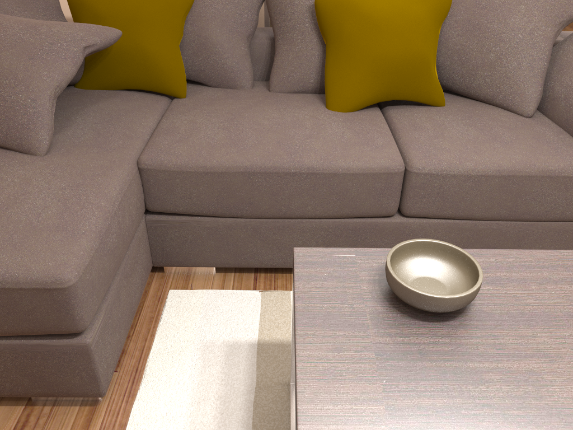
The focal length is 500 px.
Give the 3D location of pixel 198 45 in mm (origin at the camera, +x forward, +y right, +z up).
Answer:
(2413, -429, 826)

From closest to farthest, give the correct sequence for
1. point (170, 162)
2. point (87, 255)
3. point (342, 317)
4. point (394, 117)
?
point (342, 317) → point (87, 255) → point (170, 162) → point (394, 117)

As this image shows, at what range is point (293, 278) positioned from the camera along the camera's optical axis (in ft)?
4.25

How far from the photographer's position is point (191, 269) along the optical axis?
2113 mm

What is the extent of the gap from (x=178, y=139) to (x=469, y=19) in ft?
4.53

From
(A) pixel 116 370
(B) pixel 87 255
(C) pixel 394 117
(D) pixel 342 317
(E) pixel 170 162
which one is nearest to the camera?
(D) pixel 342 317

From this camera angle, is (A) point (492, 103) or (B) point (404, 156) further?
(A) point (492, 103)

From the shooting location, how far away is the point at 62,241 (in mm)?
1387

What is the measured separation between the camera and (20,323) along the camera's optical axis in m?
1.35

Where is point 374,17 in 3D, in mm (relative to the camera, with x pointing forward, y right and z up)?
(2107, 374, 840)

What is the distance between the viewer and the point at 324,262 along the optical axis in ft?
4.24

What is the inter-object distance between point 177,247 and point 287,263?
17.9 inches

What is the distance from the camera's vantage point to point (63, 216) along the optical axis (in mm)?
1472

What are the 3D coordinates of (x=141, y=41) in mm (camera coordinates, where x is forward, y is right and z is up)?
(2266, -663, 791)

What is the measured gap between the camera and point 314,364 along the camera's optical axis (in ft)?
3.32

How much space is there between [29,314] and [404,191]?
1.32 meters

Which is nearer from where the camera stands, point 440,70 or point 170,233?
point 170,233

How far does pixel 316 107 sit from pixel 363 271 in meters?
1.13

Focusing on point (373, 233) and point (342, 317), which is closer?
point (342, 317)

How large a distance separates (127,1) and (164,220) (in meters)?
1.09

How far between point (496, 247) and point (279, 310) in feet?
3.01

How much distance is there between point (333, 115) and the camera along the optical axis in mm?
2136

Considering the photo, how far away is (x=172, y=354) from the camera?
175 cm
